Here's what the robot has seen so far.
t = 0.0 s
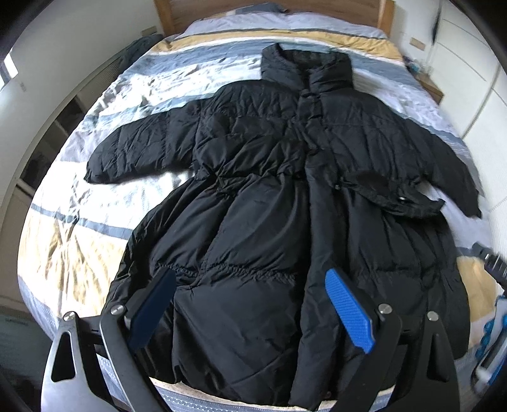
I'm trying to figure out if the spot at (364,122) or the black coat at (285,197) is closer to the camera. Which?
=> black coat at (285,197)
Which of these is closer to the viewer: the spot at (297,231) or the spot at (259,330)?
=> spot at (259,330)
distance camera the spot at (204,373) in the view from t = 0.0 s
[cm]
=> 17.9
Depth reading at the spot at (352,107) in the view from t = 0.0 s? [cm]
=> 37.8
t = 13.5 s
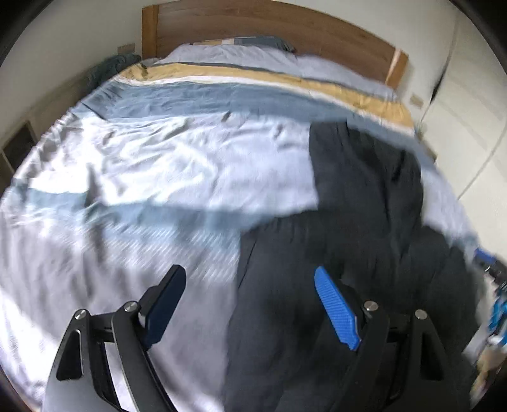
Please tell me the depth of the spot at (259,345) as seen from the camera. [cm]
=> 15.4
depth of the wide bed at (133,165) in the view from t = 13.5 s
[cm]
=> 32.9
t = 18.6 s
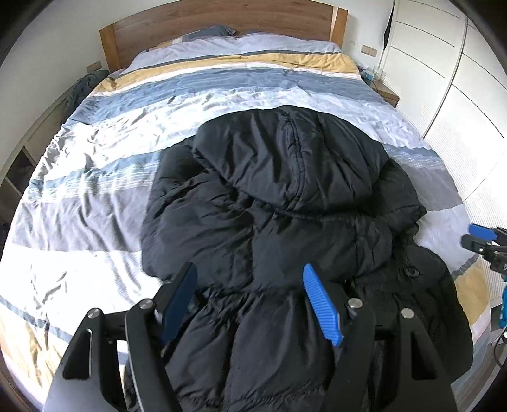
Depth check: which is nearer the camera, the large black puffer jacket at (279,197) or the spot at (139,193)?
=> large black puffer jacket at (279,197)
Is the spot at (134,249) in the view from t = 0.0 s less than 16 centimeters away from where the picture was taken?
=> No.
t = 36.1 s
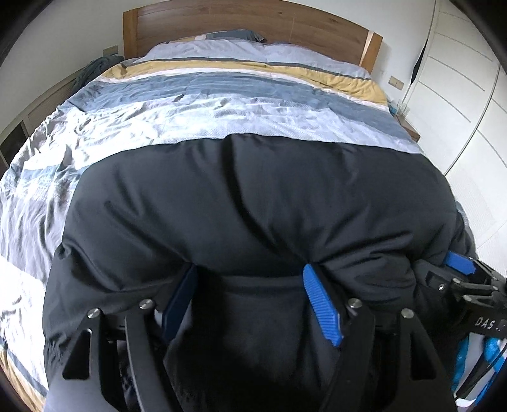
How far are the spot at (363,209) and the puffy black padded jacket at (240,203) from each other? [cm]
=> 6.9
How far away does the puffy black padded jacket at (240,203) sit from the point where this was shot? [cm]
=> 10.5
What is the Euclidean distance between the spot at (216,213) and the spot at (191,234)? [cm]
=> 1.8
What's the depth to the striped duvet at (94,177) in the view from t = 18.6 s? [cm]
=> 38.7
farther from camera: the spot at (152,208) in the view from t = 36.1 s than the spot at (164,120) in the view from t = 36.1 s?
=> No.
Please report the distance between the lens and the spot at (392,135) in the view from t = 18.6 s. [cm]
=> 52.4
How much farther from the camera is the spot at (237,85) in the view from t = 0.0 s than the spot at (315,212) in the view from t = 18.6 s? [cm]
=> 18.5
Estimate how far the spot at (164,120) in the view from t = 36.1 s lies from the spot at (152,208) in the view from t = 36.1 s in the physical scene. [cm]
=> 40.9
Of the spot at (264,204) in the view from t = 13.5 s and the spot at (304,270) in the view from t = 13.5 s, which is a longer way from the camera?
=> spot at (264,204) in the view from t = 13.5 s
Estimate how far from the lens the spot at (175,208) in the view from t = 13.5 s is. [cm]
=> 28.2
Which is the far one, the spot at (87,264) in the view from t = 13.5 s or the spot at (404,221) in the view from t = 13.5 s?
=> spot at (404,221) in the view from t = 13.5 s
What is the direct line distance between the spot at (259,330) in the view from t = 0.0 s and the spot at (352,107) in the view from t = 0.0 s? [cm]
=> 49.3
